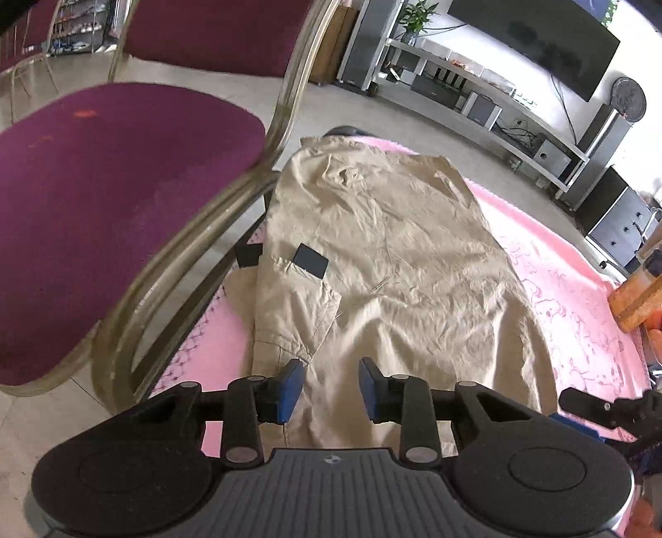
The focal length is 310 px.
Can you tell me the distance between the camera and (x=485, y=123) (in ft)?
5.42

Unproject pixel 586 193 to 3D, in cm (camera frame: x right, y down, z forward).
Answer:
(188.9, -74.8, 165.5)

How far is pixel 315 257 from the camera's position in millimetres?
222

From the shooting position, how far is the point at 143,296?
7.08 inches

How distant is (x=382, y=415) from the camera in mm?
97

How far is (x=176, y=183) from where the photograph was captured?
0.21 meters

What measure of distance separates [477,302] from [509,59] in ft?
7.39

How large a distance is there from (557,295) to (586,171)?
2104mm

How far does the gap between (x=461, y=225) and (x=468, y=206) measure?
0.195 feet

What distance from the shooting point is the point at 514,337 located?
0.771 ft

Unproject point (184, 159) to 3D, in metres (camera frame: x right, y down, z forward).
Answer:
(-0.133, -0.118, 0.231)

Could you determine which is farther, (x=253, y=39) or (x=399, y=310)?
(x=253, y=39)

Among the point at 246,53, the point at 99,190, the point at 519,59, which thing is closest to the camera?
the point at 99,190

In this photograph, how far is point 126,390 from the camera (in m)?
0.17

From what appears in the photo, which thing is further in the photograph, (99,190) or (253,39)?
(253,39)

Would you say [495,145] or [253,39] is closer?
[253,39]

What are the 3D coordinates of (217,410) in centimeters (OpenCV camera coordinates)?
(-3.5, 3.5, 8.4)

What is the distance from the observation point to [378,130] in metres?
1.50

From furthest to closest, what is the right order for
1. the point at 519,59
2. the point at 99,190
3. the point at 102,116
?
the point at 519,59
the point at 102,116
the point at 99,190

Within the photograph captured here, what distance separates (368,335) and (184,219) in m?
0.16

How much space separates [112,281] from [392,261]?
211mm

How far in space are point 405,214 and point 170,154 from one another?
0.765 ft

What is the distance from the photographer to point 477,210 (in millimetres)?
355
